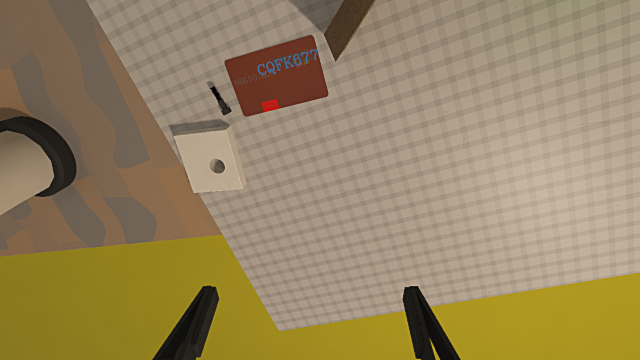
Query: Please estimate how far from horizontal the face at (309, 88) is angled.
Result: 0°
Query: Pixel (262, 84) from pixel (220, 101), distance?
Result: 4 centimeters
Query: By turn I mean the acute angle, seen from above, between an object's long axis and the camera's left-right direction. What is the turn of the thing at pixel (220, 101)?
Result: 64°
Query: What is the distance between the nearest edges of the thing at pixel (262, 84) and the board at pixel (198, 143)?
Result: 2 centimeters
